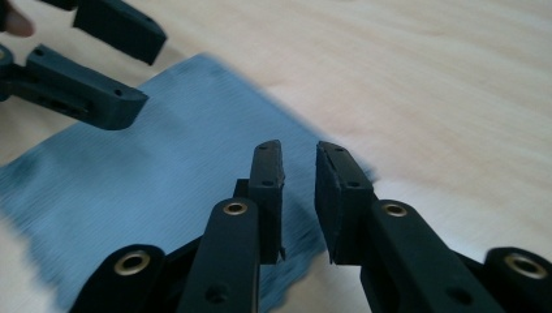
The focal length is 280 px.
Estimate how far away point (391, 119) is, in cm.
14.8
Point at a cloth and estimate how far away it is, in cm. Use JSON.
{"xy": [106, 191], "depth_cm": 13.1}
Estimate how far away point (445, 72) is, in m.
0.16
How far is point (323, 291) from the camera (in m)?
0.11
